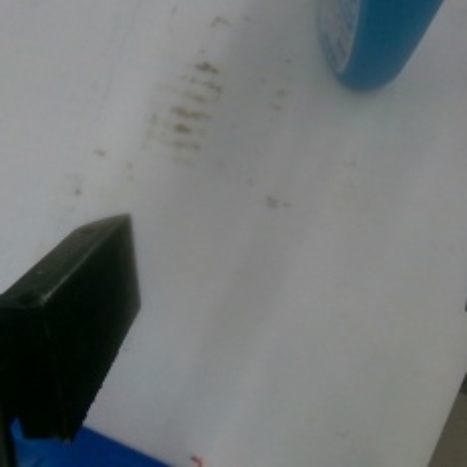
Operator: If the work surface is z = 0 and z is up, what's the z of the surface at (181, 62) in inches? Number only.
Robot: 0.0
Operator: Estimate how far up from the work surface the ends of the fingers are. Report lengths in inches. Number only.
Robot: 7.3
